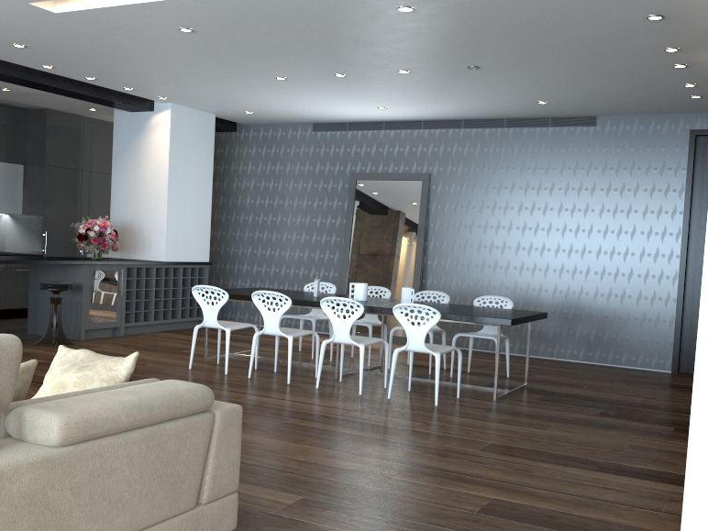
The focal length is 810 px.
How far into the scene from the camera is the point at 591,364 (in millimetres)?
9797

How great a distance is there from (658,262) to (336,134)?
4.69 m

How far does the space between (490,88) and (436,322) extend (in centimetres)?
309

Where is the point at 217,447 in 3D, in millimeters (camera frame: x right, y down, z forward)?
(-554, 739, 3291)

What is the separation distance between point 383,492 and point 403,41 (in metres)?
4.01

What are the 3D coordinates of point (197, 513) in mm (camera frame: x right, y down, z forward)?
(-620, 982, 3200)

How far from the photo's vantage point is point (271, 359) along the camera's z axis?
8710 millimetres

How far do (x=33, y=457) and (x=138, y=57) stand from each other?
20.3ft

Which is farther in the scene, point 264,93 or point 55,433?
point 264,93

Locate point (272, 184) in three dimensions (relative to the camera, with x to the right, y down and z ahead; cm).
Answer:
(-120, -119, 1203)

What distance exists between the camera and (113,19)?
663 centimetres

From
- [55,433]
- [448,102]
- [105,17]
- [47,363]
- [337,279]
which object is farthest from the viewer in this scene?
[337,279]

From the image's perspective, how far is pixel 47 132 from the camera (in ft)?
38.3

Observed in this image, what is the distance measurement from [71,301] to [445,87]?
4958 millimetres

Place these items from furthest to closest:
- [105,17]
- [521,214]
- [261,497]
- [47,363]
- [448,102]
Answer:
[521,214] > [448,102] > [47,363] > [105,17] > [261,497]

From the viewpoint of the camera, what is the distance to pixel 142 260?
10.5 m

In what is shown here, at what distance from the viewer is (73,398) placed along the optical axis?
284 cm

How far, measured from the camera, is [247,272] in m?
12.2

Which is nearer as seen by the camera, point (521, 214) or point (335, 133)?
point (521, 214)

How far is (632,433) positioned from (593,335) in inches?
155

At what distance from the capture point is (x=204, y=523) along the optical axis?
3.23 metres

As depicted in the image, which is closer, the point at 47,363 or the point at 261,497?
the point at 261,497

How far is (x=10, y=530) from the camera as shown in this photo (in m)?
2.41
